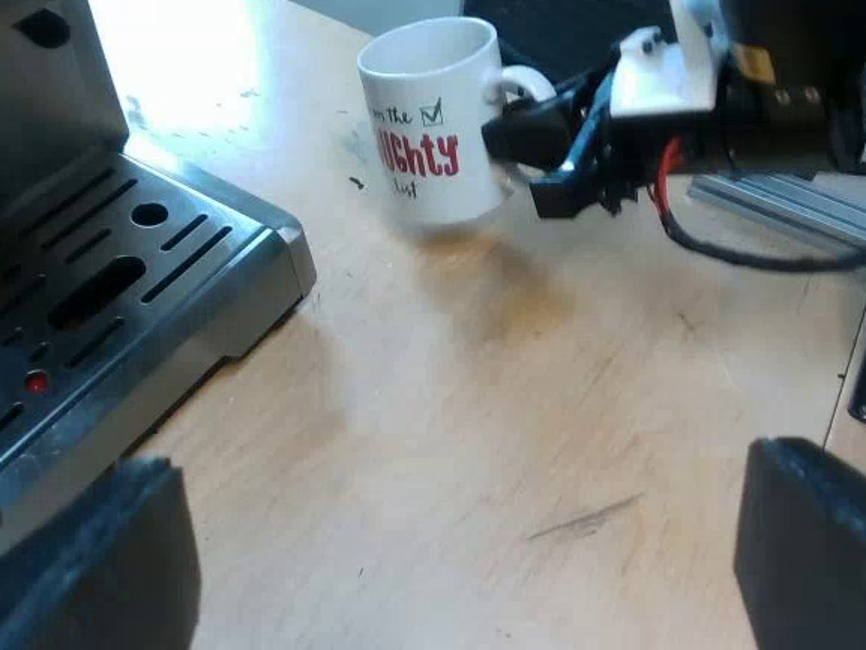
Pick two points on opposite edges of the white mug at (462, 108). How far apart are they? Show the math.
Actual size ~ 11.6 cm
Endpoints: (441, 19), (487, 210)
Size in pixels = sqrt((487 - 441)**2 + (210 - 19)**2) = 196 px
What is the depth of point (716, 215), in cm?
62.1
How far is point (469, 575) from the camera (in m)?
0.422
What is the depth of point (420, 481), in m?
0.453
